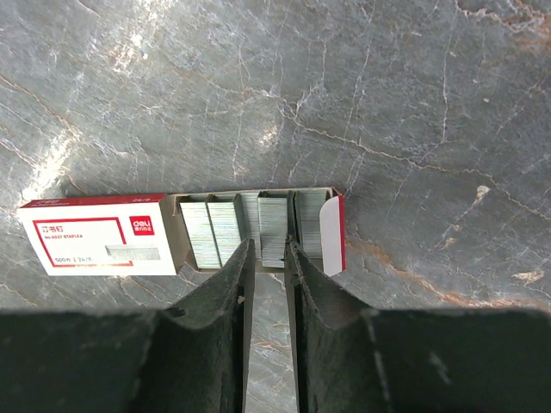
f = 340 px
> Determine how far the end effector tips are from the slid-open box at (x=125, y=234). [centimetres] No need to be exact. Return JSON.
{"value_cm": 7}
